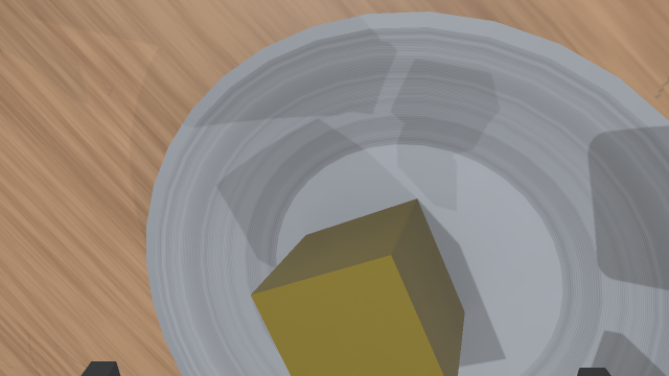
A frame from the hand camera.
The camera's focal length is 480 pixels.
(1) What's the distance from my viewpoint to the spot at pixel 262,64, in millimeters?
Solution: Approx. 111 millimeters
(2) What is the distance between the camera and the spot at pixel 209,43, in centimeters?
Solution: Approx. 14.0 centimeters
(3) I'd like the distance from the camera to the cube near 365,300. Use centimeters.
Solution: Approx. 10.3 centimeters
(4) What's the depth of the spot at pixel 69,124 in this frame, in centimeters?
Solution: Approx. 16.5 centimeters
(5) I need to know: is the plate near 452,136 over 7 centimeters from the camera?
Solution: Yes
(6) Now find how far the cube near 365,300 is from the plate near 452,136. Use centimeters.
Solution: Approx. 4.7 centimeters
